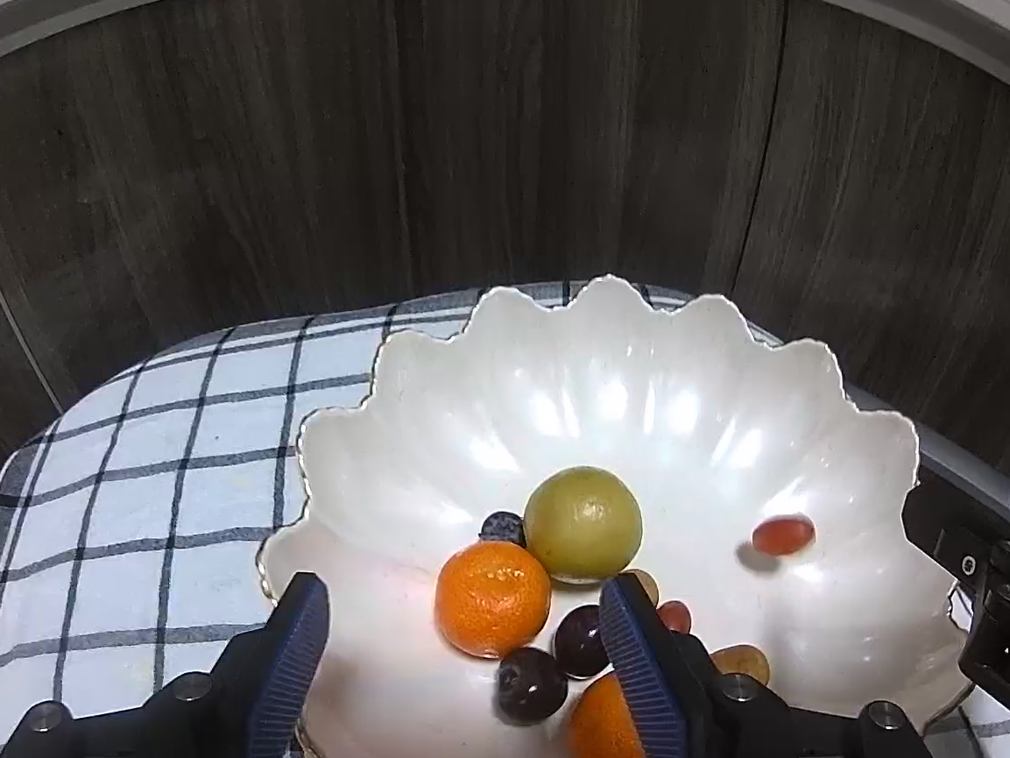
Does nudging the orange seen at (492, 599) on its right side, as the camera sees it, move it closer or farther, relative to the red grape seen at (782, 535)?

Farther.

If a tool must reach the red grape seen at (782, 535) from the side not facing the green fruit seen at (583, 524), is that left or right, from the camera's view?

Right.

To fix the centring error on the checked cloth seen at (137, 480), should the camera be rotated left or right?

Left.

